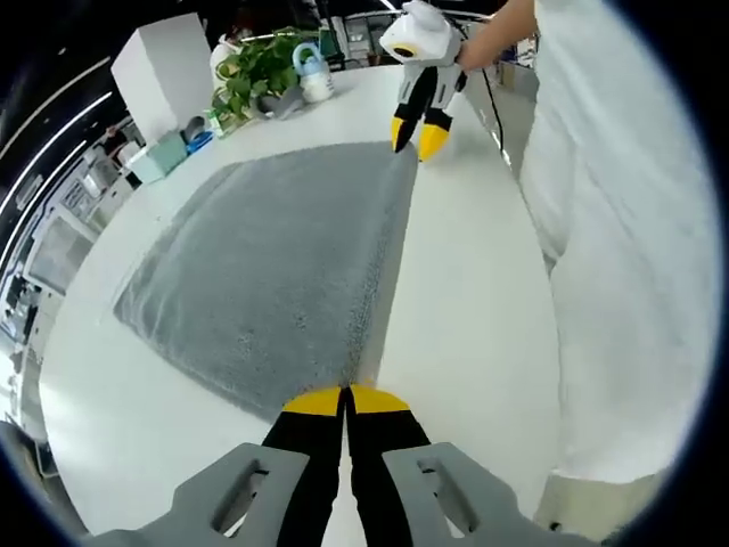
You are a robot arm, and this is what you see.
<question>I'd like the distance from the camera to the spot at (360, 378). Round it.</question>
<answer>About 0.14 meters.</answer>
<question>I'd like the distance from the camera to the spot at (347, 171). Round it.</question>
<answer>About 0.27 meters.</answer>
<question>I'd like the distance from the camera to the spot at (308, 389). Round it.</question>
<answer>About 0.14 meters.</answer>
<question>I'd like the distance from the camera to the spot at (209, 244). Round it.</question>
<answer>About 0.24 meters.</answer>
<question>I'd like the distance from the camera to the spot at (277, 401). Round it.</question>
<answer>About 0.14 meters.</answer>
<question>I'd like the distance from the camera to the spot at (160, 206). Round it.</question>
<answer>About 0.40 meters.</answer>
